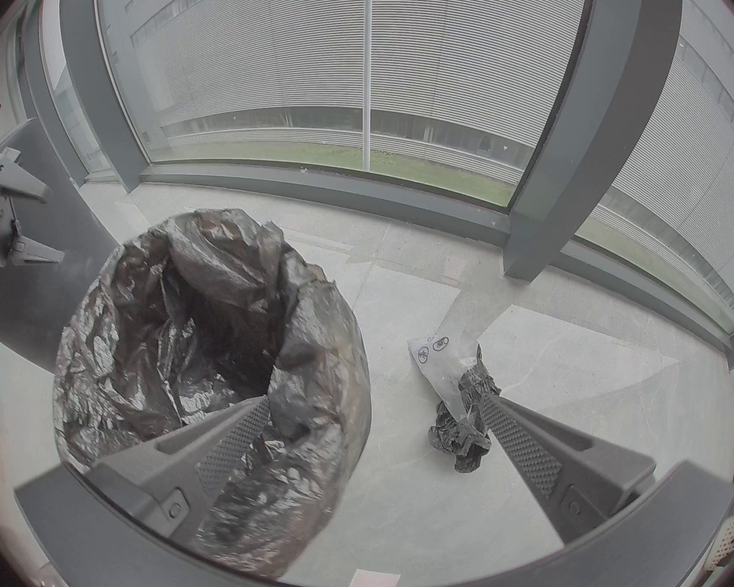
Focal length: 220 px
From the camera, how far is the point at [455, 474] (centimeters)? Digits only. 24.2
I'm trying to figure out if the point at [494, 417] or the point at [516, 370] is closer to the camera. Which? point at [494, 417]
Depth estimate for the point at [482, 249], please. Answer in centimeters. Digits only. 44.0
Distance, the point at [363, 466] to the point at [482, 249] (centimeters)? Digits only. 44.7
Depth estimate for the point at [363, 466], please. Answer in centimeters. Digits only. 25.4
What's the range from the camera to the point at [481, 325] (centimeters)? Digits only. 35.7
